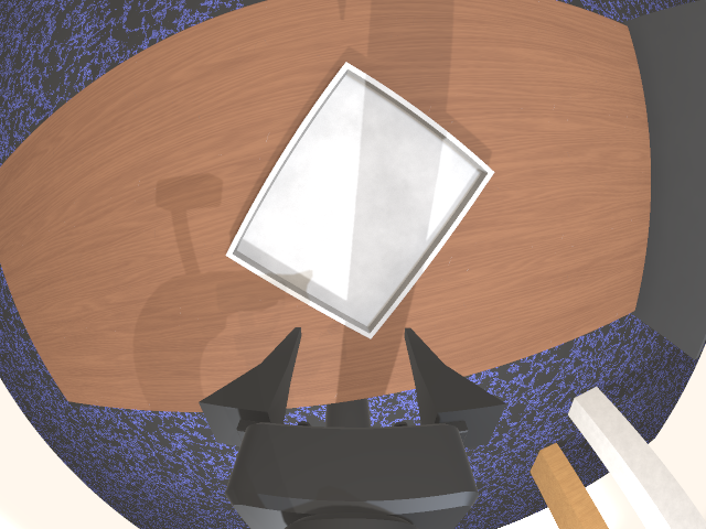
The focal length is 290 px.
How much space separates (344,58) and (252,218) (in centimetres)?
21.8

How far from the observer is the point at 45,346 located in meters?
0.396

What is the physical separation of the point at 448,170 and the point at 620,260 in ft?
1.302

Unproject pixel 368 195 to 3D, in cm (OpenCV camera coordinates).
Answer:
(1.8, -8.0, 33.3)

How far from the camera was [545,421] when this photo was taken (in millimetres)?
1634

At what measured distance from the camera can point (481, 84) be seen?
0.293m

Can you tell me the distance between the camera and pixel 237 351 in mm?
399

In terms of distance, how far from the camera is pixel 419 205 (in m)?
0.339

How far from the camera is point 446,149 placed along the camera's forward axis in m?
0.317

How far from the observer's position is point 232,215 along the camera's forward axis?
0.335 meters

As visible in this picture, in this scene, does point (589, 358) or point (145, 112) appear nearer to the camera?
point (145, 112)

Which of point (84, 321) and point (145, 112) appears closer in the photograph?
point (145, 112)

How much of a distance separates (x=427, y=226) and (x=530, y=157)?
0.577 ft

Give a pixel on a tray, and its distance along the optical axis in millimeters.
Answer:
(359, 203), 335 millimeters

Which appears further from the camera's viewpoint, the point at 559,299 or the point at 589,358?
the point at 589,358

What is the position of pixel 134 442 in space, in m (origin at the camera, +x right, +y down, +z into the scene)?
(-1.744, 1.419, 1.576)

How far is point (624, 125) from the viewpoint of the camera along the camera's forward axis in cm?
30.3

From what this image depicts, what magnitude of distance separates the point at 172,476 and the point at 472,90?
3.017 m
